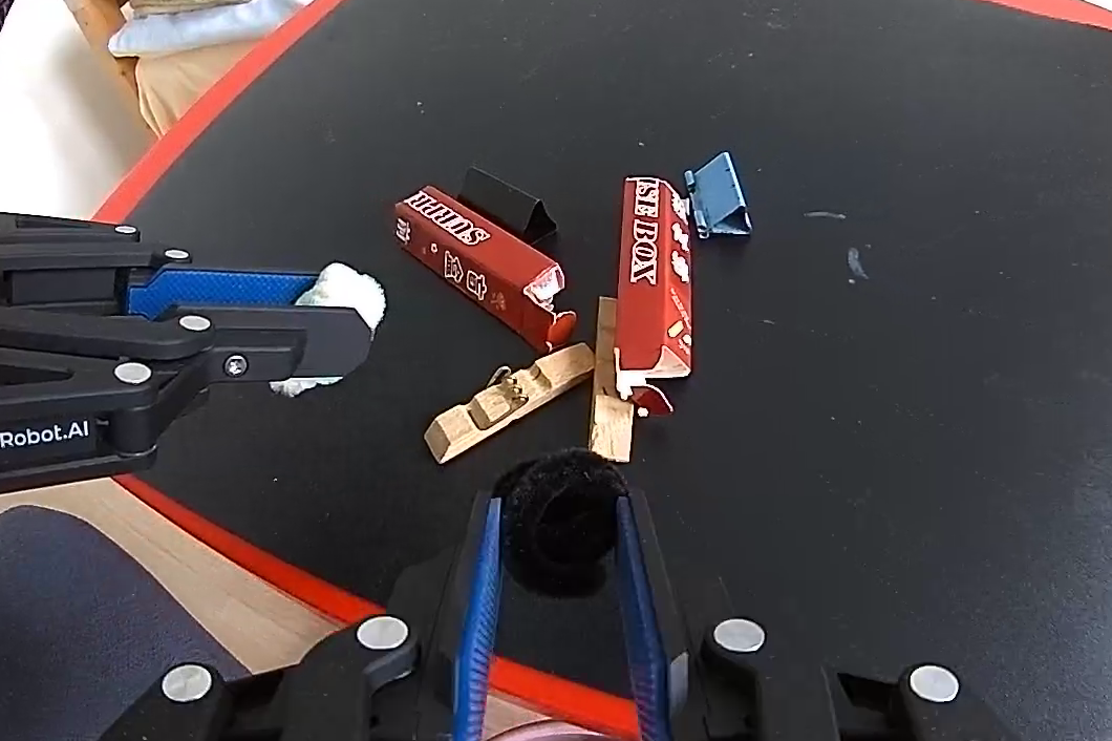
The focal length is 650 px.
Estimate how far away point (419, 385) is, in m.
0.212
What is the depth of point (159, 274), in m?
0.146
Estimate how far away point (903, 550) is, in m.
0.151
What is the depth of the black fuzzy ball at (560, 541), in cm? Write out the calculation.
Actual size: about 3.0 cm
Edge pixels: (560, 451), (560, 598)
Apparent size = 598 - 451 = 147 px
Distance from the camera = focal length * actual size / apparent size = 650 * 3.0 / 147 = 13.3 cm
